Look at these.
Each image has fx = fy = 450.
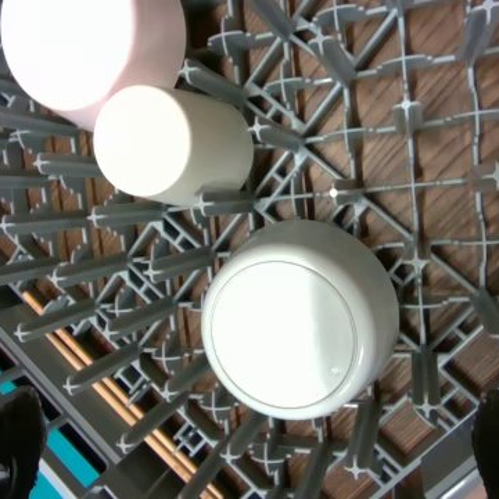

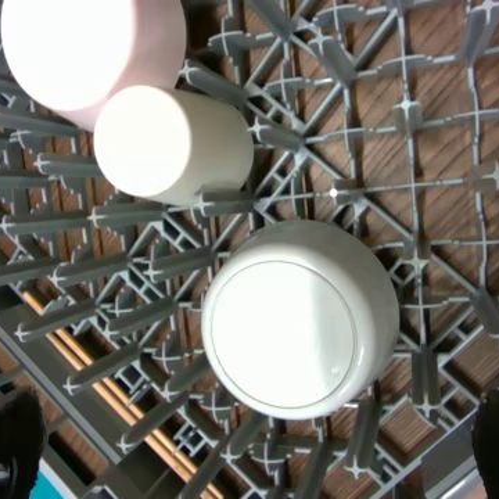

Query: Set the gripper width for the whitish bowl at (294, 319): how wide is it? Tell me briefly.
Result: The estimated width of the whitish bowl at (294, 319) is 11 centimeters.
